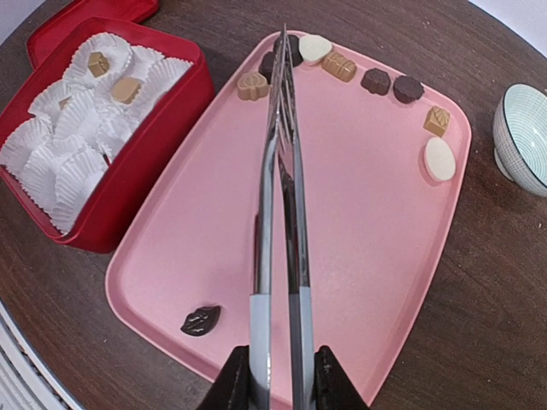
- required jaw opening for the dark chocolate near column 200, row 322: 1.9 cm.
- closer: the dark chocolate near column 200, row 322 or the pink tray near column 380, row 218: The dark chocolate.
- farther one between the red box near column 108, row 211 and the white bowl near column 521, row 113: The white bowl.
